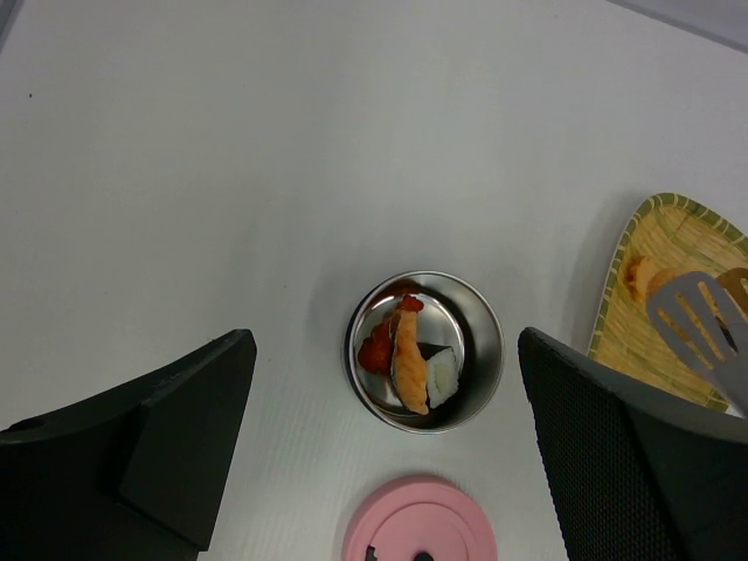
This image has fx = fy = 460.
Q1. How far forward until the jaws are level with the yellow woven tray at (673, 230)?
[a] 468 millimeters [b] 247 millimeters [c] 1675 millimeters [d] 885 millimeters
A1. b

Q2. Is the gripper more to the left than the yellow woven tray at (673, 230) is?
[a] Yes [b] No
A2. a

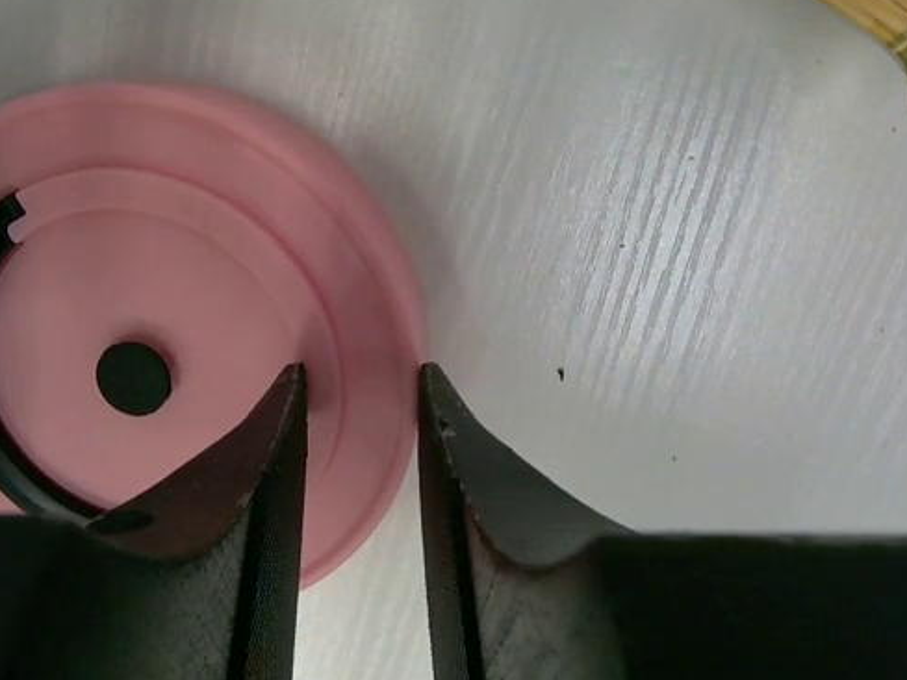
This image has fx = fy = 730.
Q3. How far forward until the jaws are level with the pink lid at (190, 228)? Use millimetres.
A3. 21 millimeters.

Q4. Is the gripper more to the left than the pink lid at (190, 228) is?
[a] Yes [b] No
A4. b

